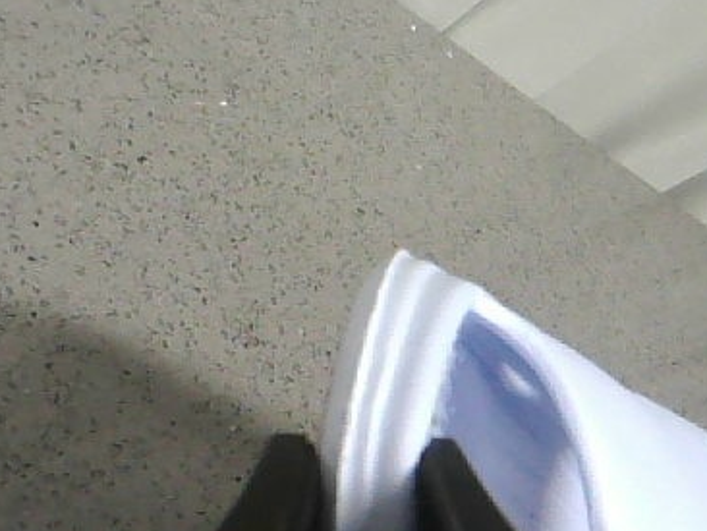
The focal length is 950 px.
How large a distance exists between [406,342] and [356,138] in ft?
1.034

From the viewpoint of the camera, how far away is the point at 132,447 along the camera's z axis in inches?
10.65

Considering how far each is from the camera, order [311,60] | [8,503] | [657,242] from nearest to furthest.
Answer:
[8,503], [311,60], [657,242]

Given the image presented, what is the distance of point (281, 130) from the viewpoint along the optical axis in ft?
1.263

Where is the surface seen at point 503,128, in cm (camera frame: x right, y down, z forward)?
(8.7, -7.9, 54.8)

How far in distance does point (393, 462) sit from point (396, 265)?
3.5 centimetres

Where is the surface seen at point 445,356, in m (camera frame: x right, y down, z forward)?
(0.012, 0.012, 0.122)

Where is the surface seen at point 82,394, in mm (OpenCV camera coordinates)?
(-75, 36, 265)

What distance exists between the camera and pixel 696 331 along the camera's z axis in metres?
0.644

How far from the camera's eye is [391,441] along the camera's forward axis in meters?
0.107

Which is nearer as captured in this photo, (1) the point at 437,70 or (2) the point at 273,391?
(2) the point at 273,391

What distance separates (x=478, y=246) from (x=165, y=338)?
214mm

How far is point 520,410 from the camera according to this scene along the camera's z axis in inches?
6.05

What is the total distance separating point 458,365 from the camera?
0.498 ft

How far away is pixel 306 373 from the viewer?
33.6 cm

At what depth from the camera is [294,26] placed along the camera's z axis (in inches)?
16.77

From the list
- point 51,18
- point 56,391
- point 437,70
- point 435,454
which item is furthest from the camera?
point 437,70

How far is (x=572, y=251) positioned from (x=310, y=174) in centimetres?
21.8

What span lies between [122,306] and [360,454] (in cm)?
19.7

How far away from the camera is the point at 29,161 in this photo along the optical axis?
0.934ft

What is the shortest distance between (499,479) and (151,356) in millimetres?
161

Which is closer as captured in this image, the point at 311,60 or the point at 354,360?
the point at 354,360

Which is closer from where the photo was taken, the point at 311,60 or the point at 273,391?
the point at 273,391
